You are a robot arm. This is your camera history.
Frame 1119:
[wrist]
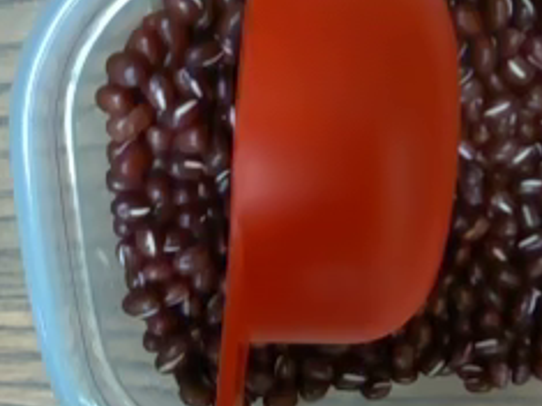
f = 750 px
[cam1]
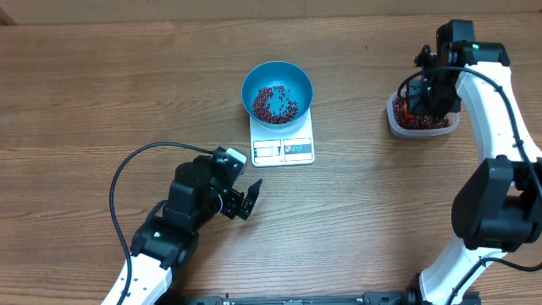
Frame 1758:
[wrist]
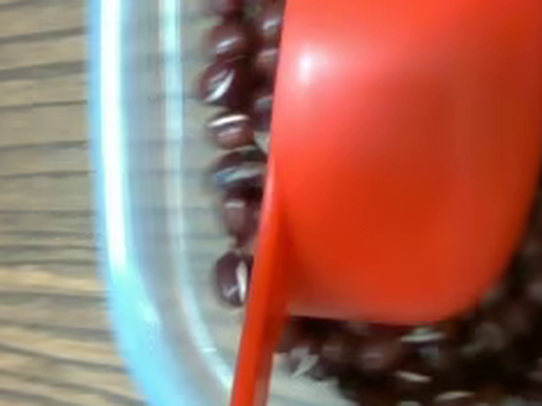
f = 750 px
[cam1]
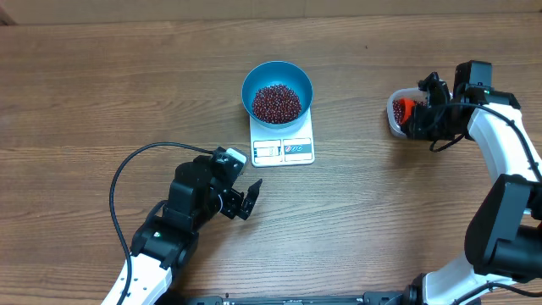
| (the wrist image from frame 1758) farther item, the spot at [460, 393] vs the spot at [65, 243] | The spot at [65, 243] |
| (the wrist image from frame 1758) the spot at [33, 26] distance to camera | 186 millimetres |
